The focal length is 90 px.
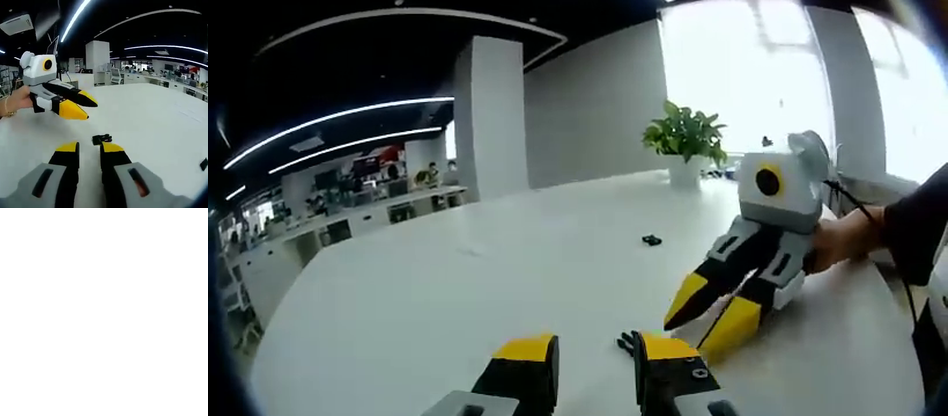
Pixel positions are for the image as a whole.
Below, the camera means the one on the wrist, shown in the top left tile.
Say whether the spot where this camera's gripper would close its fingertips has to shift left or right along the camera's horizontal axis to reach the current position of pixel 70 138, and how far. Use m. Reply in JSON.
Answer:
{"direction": "left", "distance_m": 0.053}

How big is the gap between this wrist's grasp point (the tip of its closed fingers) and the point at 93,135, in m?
0.039

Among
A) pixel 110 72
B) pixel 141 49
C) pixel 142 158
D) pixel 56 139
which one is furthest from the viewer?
pixel 141 49

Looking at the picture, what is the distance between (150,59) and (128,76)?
3.115 metres

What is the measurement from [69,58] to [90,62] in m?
1.415

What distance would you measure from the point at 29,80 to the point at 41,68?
37 mm

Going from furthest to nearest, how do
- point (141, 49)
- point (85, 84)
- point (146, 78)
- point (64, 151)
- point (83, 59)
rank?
point (83, 59) → point (141, 49) → point (146, 78) → point (85, 84) → point (64, 151)

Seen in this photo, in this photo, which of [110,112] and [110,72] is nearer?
[110,112]

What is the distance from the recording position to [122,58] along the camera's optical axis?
17.289 feet

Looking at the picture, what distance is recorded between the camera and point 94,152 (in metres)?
0.126

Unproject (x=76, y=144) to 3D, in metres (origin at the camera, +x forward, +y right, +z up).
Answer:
(0.097, -0.032, -0.048)

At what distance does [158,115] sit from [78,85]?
76.58 inches

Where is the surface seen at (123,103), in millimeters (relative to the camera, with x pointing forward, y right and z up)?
(323, 70, 1)

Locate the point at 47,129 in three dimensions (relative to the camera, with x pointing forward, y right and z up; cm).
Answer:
(16.8, -12.3, -5.7)

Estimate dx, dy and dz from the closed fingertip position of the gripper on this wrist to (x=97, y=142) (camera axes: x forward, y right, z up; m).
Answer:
(0.017, -0.003, -0.011)

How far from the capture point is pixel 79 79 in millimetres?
1955

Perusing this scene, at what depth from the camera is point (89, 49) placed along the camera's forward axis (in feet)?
15.110

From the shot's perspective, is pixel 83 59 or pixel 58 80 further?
pixel 83 59

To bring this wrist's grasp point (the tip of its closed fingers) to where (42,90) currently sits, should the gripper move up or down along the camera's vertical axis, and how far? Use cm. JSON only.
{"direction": "up", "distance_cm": 8.3}

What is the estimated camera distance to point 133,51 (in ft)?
15.765

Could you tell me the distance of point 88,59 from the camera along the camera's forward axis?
4.912 meters

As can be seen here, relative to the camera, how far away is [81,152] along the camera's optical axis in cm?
12.4

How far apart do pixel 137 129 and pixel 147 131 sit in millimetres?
25

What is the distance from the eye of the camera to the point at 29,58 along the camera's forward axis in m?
0.132

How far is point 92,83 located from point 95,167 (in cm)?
212.7

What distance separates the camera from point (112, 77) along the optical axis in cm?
342.2

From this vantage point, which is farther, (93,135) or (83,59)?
(83,59)
